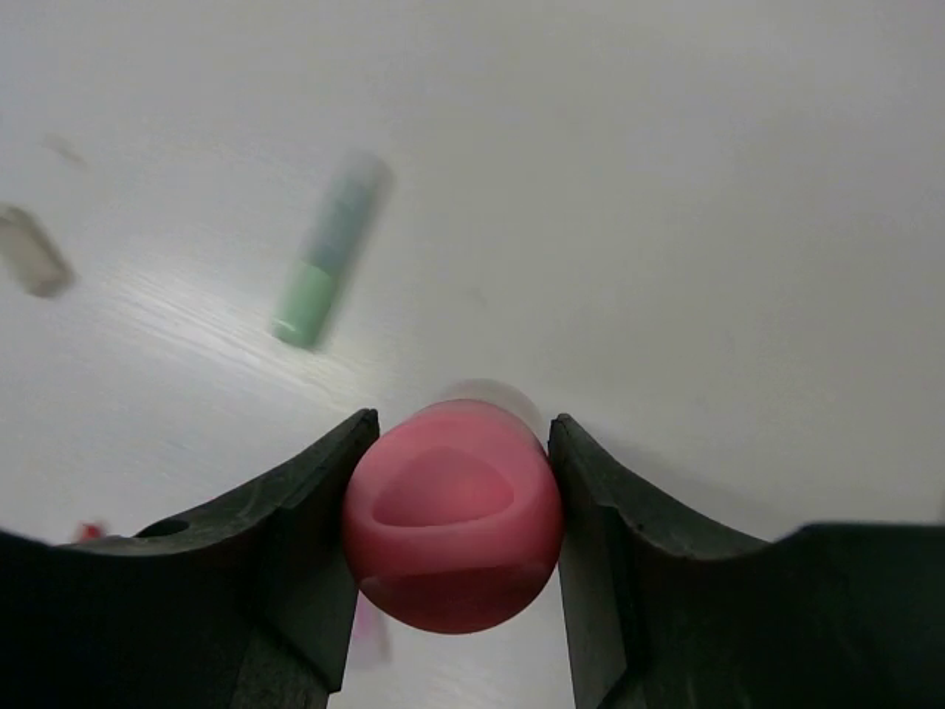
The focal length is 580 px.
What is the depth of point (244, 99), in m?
0.335
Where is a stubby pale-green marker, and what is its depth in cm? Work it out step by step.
Location: (328, 254)
Opposite edges: (291, 344), (373, 156)
Apparent size = sqrt((373 - 291)^2 + (344 - 156)^2) = 205 px
Actual size ≈ 11.7 cm
Distance = focal length * actual size / apparent size = 580 * 11.7 / 205 = 33.1 cm
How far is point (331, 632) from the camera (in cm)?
10.3
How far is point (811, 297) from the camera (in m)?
0.325
